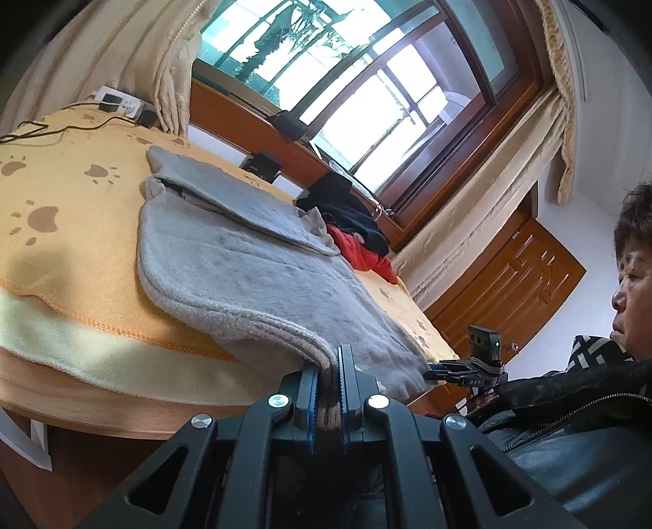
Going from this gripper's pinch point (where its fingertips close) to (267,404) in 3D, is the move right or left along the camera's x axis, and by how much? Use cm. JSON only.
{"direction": "left", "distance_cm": 2.0}

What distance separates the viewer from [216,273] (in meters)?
0.24

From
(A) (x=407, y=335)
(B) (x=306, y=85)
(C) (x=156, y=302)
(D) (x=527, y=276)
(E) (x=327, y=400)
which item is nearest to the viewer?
(E) (x=327, y=400)

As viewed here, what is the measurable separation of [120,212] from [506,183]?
1446mm

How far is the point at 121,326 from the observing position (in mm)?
123

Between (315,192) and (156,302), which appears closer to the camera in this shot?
(156,302)

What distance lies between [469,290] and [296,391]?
94.07 inches

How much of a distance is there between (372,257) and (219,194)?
1.577ft

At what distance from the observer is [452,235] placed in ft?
3.66

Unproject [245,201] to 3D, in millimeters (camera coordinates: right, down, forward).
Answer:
(-157, -160, 436)

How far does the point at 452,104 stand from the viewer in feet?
4.70

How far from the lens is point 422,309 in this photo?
1.37m

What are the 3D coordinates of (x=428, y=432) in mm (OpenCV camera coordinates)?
(32, 47, 66)

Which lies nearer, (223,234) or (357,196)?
(223,234)

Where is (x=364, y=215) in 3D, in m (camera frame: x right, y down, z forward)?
(0.118, -0.236, 0.805)

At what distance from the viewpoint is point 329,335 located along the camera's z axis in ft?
1.01

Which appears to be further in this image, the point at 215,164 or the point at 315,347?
the point at 215,164

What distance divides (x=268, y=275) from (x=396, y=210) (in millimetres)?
1054

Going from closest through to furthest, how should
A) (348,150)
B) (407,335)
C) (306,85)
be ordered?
1. (407,335)
2. (306,85)
3. (348,150)

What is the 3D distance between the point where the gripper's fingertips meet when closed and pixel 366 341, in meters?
0.24

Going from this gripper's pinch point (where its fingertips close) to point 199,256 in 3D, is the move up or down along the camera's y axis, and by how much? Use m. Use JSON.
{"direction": "up", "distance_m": 0.066}

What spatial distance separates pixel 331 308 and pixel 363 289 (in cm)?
17.5

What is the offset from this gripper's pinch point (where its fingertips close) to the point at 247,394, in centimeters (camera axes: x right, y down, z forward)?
(-5.9, 4.5, 3.4)

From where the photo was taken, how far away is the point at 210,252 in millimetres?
254

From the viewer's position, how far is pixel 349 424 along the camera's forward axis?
0.239 ft

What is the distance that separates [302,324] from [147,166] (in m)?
0.35

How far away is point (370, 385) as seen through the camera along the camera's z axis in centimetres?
9.2
